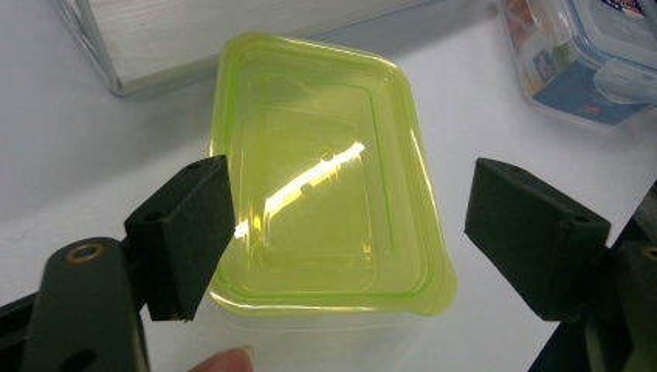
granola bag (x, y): Granola bag not found.
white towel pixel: White towel not found.
the green lid at pixel <326, 192> distance to camera (centimeters): 16.5
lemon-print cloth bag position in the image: Not in the image.
